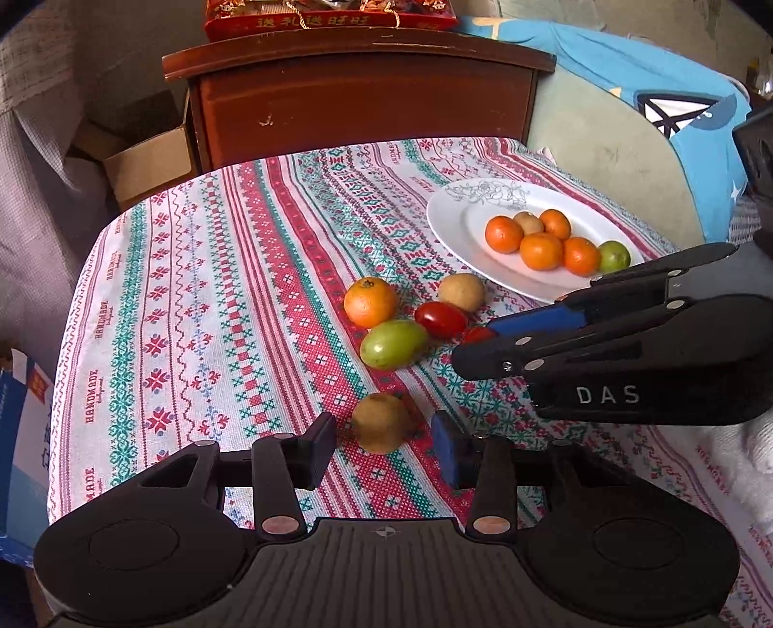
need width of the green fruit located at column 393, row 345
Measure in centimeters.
Roughly 3.5 cm.
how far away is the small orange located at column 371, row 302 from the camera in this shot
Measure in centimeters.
It's roughly 20.9 cm from the lens.
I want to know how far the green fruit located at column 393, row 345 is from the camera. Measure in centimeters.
18.8 cm.
